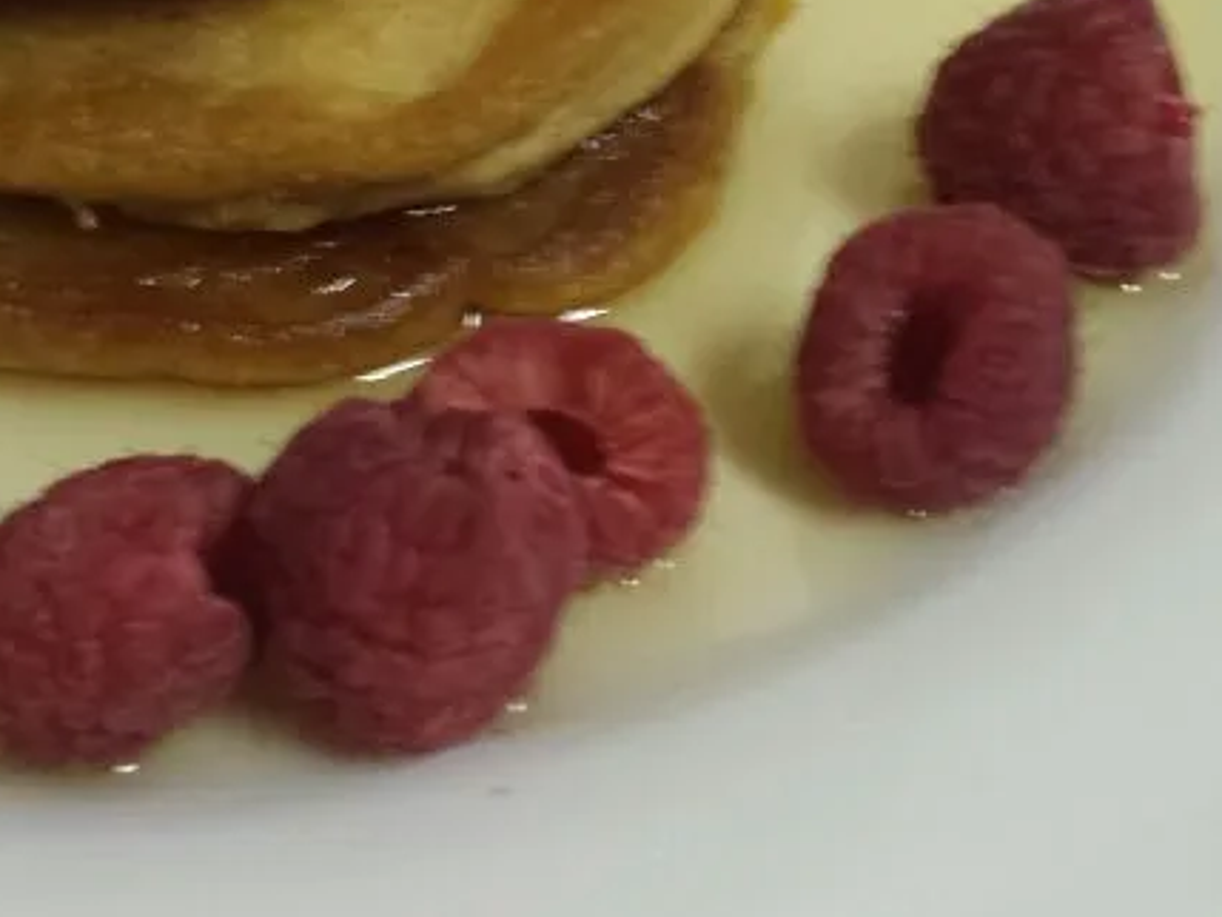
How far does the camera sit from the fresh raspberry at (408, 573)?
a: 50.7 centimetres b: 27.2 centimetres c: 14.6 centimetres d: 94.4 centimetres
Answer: b
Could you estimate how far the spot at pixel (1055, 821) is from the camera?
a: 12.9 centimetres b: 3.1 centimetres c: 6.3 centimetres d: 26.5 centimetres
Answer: d
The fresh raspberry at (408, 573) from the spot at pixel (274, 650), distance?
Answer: 1.2 centimetres.
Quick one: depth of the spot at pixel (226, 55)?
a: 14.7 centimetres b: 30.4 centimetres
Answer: b
